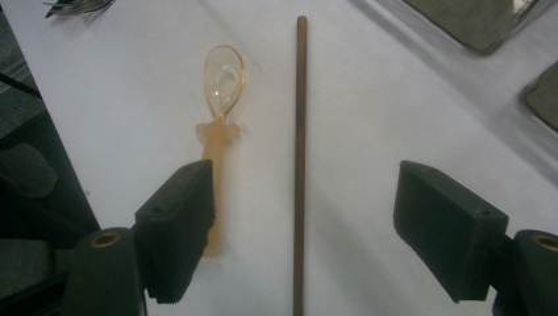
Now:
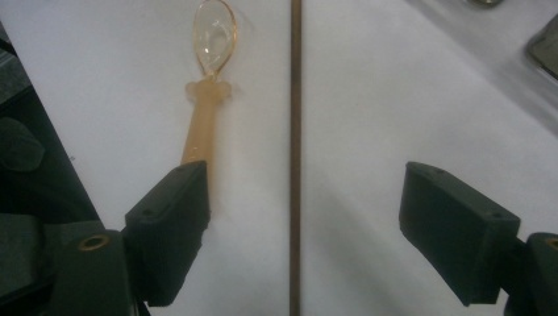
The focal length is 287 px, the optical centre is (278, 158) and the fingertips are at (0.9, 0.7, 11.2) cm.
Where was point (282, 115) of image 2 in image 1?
[287, 155]
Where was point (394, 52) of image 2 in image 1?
[394, 95]
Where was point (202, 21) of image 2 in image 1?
[212, 65]
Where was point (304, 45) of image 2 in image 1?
[309, 88]
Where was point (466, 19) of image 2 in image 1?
[463, 65]
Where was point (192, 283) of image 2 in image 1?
out of view
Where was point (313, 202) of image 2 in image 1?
[317, 231]
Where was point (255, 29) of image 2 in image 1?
[262, 71]
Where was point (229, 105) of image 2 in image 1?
[237, 146]
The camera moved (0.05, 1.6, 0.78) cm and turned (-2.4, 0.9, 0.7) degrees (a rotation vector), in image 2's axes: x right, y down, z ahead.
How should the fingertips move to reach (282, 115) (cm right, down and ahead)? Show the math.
Match in image 1: (287, 155)
Lens distortion: small
With the camera's turn undone = (287, 155) rotated by (2.4, -0.9, -0.7) degrees = (282, 143)
Parallax in y = 143 - 115 = 28 px
Pixels from centre = 143 - 158 = -15 px
Depth = (focal length × move down - pixels from centre × move ahead) / parallax = (287 × 1.6 - (-15) × 0.78) / 28 = (459.2 - (-11.7)) / 28 = 470.9 / 28 = 16.8 cm
Right of the camera = (x - centre x) × depth / focal length = (282 - 278) × 16.8 / 287 = 0.2 cm
Down from the camera = (y - centre y) × depth / focal length = (115 - 158) × 16.8 / 287 = -2.5 cm
Offset = (right, down, depth) - fingertips = (0.2, -2.5, 16.8) - (0.9, 0.7, 11.2) = (-0.7, -3.2, 5.6) cm
Between the fingers? no
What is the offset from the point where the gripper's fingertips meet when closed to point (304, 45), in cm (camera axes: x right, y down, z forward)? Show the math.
Match in image 1: (309, 88)
Lens distortion: small
With the camera's turn undone = (309, 88) rotated by (2.4, -0.9, -0.7) degrees = (304, 75)
Parallax in y = 75 - 45 = 30 px
Pixels from centre = 75 - 158 = -83 px
Depth = (focal length × move down - pixels from centre × move ahead) / parallax = (287 × 1.6 - (-83) × 0.78) / 30 = (459.2 - (-64.74)) / 30 = 523.94 / 30 = 17.5 cm
Right of the camera = (x - centre x) × depth / focal length = (304 - 278) × 17.5 / 287 = 1.6 cm
Down from the camera = (y - centre y) × depth / focal length = (45 - 158) × 17.5 / 287 = -6.9 cm
Offset = (right, down, depth) - fingertips = (1.6, -6.9, 17.5) - (0.9, 0.7, 11.2) = (0.7, -7.6, 6.3) cm
Between the fingers? no
